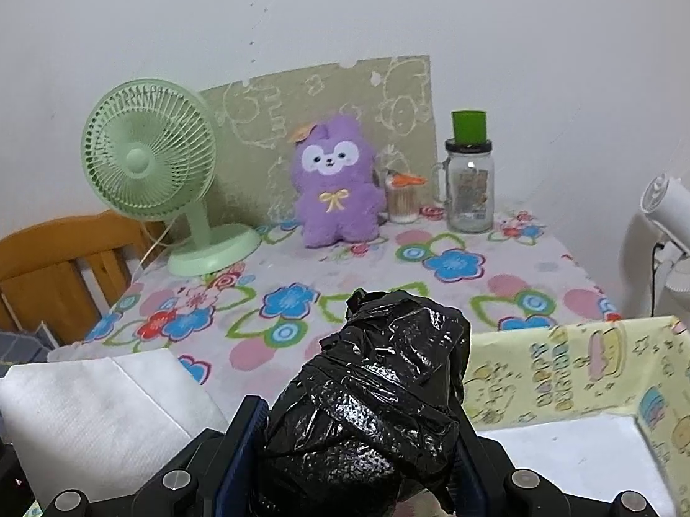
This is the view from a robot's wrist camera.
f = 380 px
Can you tell whether the purple plush toy at pixel (340, 201) is broader than 10 in? Write 1 for yes and 0 for no.
0
Next: the yellow cartoon-print box at pixel (644, 369) or the purple plush toy at pixel (340, 201), which is closer to the camera?
The yellow cartoon-print box.
Which is at less depth: the black plastic bag roll at pixel (361, 431) or the wooden headboard at pixel (30, 271)?
The black plastic bag roll.
